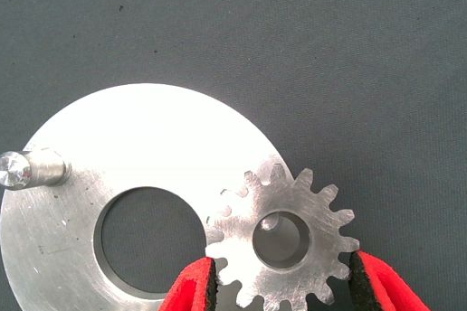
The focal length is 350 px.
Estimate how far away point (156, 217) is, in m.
0.15
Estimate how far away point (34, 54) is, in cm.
15.1
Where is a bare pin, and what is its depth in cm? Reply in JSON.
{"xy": [14, 169], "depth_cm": 12.2}
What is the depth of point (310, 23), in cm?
14.6
